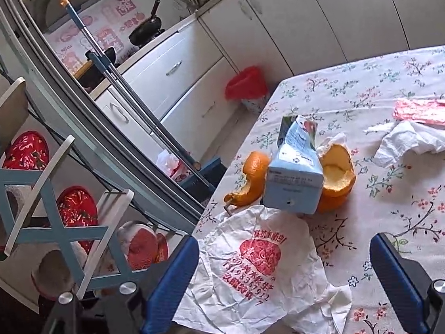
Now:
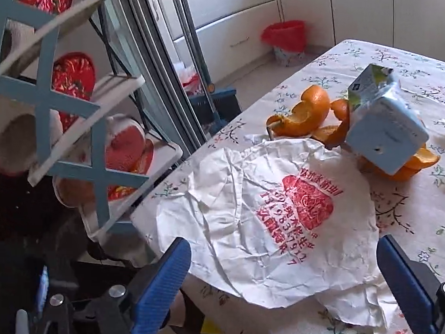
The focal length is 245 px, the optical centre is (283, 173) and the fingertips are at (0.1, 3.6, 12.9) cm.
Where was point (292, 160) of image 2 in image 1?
[244, 228]
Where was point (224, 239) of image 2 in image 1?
[207, 301]
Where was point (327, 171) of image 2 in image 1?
[273, 225]
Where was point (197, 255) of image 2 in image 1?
[193, 316]
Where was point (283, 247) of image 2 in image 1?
[248, 294]
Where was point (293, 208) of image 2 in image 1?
[250, 265]
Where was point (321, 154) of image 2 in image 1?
[265, 214]
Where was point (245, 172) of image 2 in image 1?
[209, 253]
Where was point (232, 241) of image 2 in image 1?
[212, 301]
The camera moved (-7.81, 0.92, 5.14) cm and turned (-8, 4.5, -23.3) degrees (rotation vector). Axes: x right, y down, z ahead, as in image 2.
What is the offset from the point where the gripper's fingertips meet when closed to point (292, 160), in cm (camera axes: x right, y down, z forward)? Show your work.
Match in image 1: (244, 228)
Lens distortion: small
Without the rotation = (244, 228) rotated by (8, -4.5, 23.3) degrees = (213, 171)
Disparity in x = 213 - 292 = -79 px
Pixels from centre = 213 - 283 = -70 px
Depth = (focal length · move right - pixels from centre · move ahead) / disparity = (245 · (-7.81) - (-70) · 5.14) / (-79) = (-1913.45 - (-359.8)) / (-79) = -1553.65 / (-79) = 19.7 cm
Right of the camera = (x - centre x) · depth / focal length = (292 - 283) · 19.7 / 245 = 0.7 cm
Down from the camera = (y - centre y) · depth / focal length = (160 - 173) · 19.7 / 245 = -1.0 cm
From the fingertips = (right, down, depth) - fingertips = (0.7, -1.0, 19.7) - (0.1, 3.6, 12.9) = (0.6, -4.6, 6.8) cm
Would closing now pinch that exact spot? no
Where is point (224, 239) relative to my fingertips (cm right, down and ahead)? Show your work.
Match in image 1: (207, 301)
Lens distortion: too large to triangulate
Depth ≈ 13.3 cm
Right of the camera ≈ -3.4 cm
Down from the camera ≈ 3.7 cm
From the fingertips = (right, down, depth) - fingertips = (-3.4, 3.7, 13.3) - (0.1, 3.6, 12.9) = (-3.5, 0.1, 0.4) cm
Would closing now pinch that exact spot? maybe
